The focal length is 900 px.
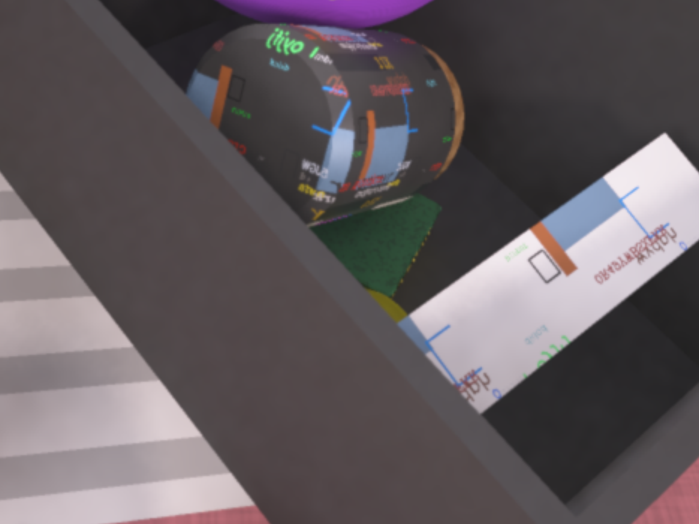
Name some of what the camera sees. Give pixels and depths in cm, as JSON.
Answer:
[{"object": "box", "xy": [565, 273], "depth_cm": 38.7}]

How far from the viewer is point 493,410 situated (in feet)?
1.52

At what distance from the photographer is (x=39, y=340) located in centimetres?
42.9

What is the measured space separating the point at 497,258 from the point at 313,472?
0.12m

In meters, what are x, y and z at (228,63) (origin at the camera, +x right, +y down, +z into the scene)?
(-0.050, -0.082, 0.371)

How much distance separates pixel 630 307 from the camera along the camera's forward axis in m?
0.53

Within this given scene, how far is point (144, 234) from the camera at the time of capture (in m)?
0.36

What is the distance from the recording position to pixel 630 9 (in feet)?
1.46

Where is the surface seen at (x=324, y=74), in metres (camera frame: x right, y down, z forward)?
(-0.010, -0.073, 0.352)

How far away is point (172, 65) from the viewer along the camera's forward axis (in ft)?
1.81

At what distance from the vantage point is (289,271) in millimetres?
289

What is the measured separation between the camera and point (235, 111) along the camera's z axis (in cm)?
37.3
